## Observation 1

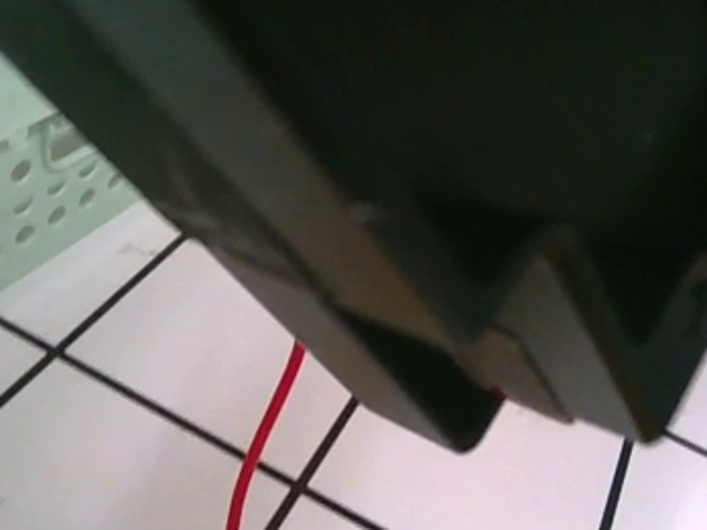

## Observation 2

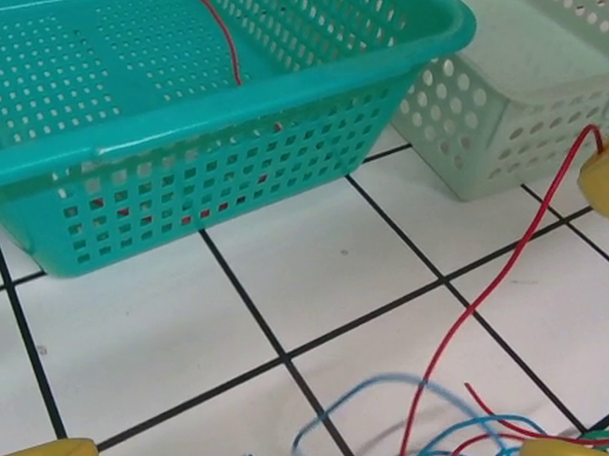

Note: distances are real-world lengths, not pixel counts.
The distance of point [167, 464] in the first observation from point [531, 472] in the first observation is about 12 cm.
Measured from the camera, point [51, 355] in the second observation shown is 24 cm away.
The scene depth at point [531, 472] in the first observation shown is 27 cm.
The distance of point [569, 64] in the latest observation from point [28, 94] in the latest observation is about 42 cm.
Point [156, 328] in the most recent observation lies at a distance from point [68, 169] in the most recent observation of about 9 cm.
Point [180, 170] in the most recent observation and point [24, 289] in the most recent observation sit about 10 cm from each other.
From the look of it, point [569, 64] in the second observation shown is 47 cm from the camera.
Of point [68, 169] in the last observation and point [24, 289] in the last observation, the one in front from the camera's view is point [68, 169] in the last observation.
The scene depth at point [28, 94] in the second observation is 37 cm.
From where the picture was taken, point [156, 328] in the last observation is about 26 cm away.
